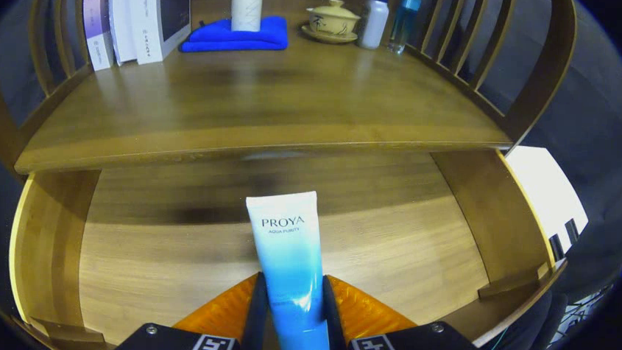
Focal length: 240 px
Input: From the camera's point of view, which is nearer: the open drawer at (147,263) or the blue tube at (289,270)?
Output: the blue tube
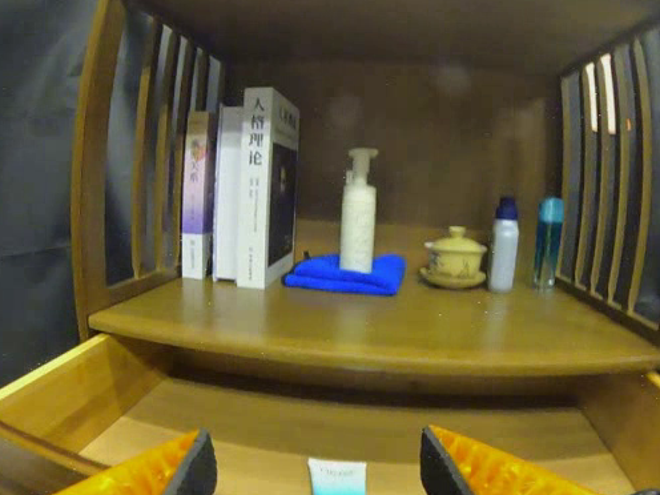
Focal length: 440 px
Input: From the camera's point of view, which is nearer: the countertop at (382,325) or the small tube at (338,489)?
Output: the small tube
